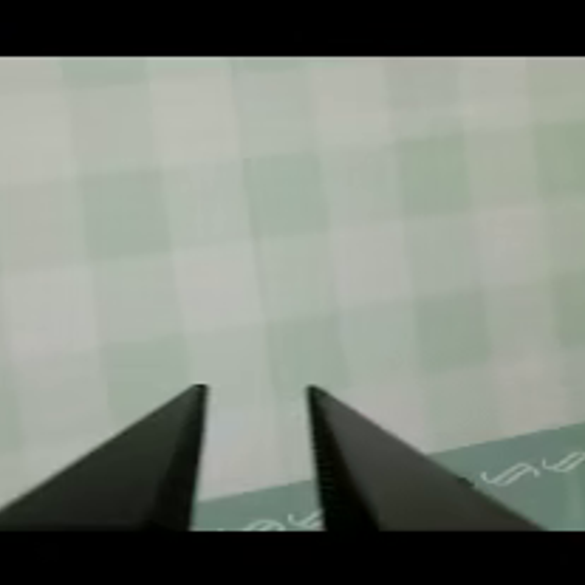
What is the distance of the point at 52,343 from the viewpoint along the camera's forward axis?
30.9cm

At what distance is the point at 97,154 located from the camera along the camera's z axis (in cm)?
31.7

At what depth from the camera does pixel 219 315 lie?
0.328 meters

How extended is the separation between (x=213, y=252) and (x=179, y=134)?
5.9 cm

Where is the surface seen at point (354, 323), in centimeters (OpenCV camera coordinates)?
(3.1, 1.6, 34.3)

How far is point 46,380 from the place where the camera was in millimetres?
308

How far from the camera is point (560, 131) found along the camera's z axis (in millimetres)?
374

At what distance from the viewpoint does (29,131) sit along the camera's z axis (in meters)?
0.310

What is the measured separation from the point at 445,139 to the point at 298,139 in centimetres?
7.9

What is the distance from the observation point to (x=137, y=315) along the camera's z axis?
31.9 centimetres

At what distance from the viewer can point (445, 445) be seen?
35.3cm

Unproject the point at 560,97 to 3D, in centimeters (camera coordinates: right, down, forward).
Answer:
(14.5, -10.5, 37.5)

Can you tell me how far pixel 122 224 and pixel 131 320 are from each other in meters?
0.046

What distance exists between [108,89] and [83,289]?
0.096 m

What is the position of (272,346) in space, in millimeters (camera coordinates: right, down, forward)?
(-10, 26, 333)

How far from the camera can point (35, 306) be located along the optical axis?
30.8 centimetres

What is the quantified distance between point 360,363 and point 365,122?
0.122 meters

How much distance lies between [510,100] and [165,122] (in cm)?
18.3
